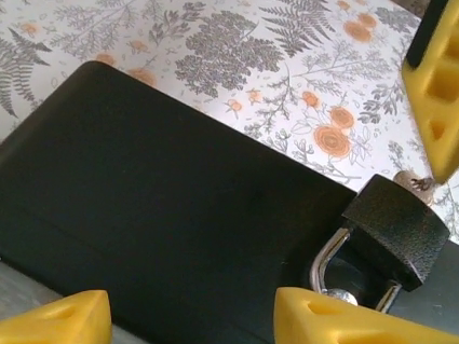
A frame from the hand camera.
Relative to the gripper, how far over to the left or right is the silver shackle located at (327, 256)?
Maybe 4.3 cm to the right.
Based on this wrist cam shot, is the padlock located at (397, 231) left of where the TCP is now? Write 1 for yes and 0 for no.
0
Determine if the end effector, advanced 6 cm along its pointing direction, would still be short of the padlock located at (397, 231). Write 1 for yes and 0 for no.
0
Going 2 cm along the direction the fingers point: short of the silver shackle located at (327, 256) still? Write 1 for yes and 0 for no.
1
